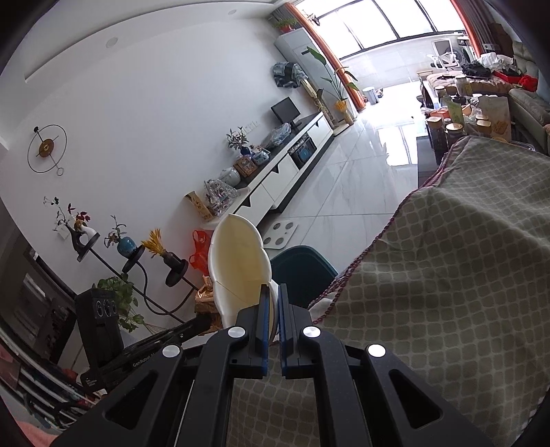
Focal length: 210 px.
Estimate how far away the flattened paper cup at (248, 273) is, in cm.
12.9
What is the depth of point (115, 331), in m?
0.186
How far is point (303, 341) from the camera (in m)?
0.073
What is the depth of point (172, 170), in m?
1.532
